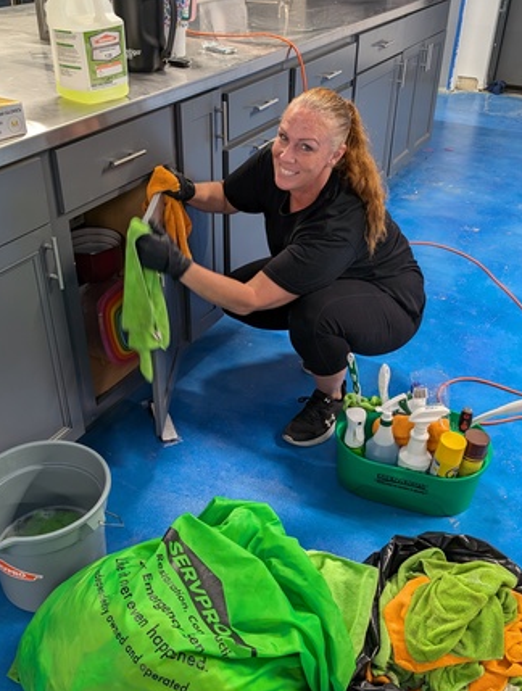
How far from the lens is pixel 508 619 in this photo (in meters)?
1.22

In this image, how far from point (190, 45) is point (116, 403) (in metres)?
1.13

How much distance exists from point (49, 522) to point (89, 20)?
110cm

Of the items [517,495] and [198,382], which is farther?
[198,382]

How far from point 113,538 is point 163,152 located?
3.21ft

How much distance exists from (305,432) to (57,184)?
93 centimetres

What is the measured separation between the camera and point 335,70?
2.64m

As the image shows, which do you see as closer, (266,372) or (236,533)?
(236,533)

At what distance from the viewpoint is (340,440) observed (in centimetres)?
171

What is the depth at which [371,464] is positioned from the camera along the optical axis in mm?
1661

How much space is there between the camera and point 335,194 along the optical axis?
5.58 ft

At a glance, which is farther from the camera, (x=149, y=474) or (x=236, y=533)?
(x=149, y=474)

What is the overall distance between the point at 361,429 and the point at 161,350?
1.74 feet

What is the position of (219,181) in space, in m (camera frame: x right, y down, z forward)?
(-0.12, -0.48, 2.04)

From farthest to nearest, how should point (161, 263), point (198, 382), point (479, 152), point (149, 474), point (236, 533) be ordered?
point (479, 152), point (198, 382), point (149, 474), point (161, 263), point (236, 533)

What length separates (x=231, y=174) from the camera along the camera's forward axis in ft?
6.31

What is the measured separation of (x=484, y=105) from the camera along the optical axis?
5159 millimetres

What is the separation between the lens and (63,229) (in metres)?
1.51

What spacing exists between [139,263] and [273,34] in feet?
3.98

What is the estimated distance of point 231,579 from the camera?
112 cm

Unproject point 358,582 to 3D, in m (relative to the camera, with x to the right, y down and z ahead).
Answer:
(0.19, 0.46, 1.30)

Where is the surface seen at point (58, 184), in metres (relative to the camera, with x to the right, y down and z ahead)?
(-0.43, -0.34, 1.46)

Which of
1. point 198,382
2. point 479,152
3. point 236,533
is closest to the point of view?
point 236,533
